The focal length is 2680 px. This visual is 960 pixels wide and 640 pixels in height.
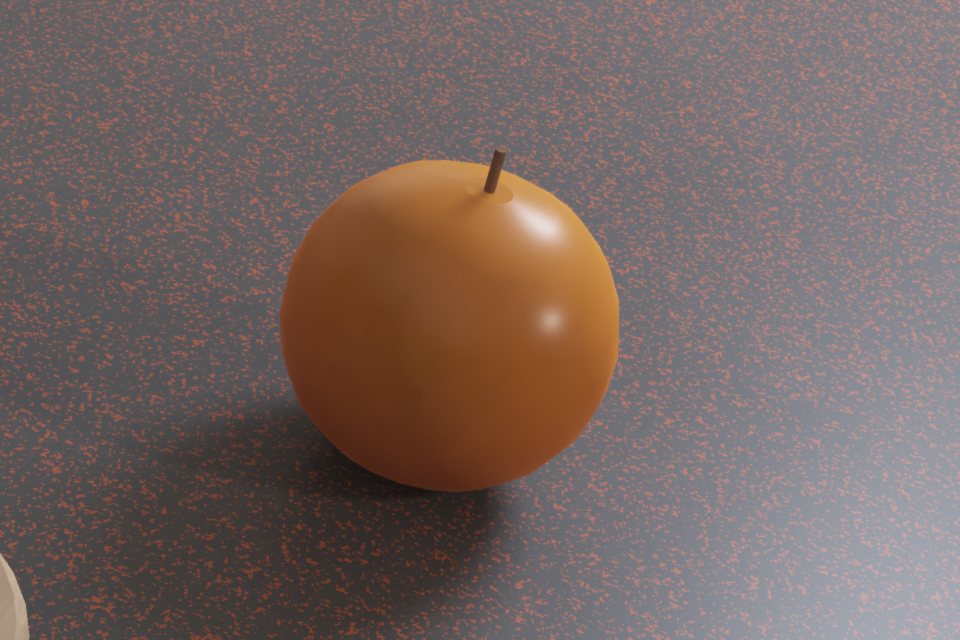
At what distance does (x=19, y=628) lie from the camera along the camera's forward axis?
0.354m

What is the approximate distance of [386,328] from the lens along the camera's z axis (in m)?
0.556

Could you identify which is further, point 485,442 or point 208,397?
point 208,397

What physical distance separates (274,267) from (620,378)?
0.090 m

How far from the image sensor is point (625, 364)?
666 mm

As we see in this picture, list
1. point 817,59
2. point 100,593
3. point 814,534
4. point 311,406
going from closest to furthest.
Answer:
point 100,593 → point 311,406 → point 814,534 → point 817,59

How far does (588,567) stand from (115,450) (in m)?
0.106

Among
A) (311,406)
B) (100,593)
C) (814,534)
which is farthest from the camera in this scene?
(814,534)

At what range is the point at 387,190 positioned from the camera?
57.4 centimetres

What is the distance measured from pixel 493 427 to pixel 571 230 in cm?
4.8

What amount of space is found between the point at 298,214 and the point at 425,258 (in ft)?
0.449

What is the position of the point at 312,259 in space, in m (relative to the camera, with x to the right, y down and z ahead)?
(-0.036, -0.013, 0.573)

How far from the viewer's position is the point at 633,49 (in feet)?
2.734

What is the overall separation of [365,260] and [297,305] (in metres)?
0.021

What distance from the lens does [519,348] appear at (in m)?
0.558

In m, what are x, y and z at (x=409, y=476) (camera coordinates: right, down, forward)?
(-0.015, 0.034, 0.576)

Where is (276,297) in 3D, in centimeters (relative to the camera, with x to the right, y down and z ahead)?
(-4.9, -0.5, 65.1)

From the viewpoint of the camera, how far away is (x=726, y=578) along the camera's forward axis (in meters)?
0.597

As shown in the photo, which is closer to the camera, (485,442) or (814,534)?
(485,442)

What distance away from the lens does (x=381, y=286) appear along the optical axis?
0.558 m

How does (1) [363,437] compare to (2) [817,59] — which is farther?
(2) [817,59]

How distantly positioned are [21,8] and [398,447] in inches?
9.53

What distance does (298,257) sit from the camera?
22.92 inches
